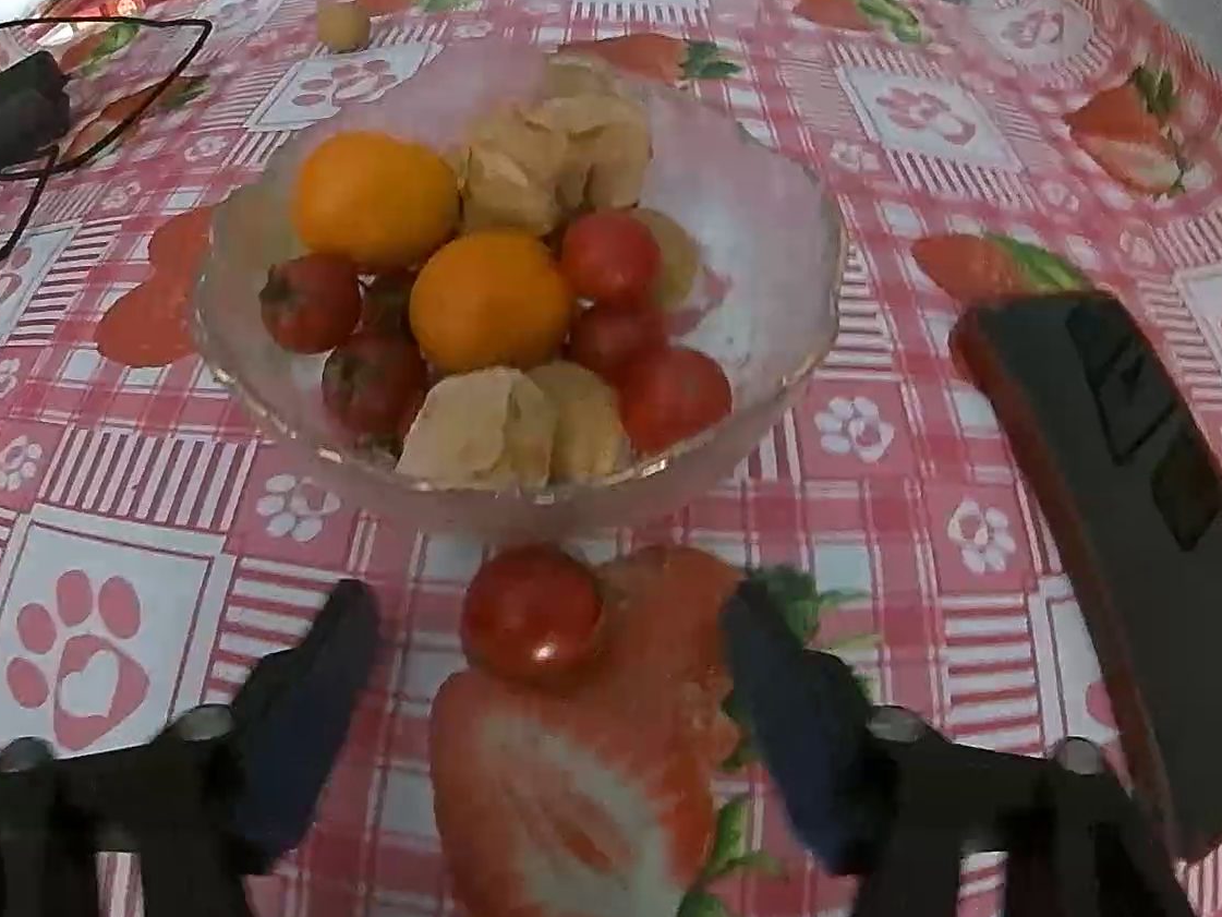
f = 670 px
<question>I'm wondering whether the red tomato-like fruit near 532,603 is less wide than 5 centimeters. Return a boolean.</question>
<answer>true</answer>
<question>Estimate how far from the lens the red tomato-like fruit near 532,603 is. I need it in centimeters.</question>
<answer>Looks like 11.0 centimeters.</answer>
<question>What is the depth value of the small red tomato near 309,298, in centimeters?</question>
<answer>Looks like 12.5 centimeters.</answer>
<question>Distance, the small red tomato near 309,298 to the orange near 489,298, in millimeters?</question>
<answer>Approximately 36 millimeters.</answer>
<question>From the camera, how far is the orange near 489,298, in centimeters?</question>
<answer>Estimated at 12.7 centimeters.</answer>
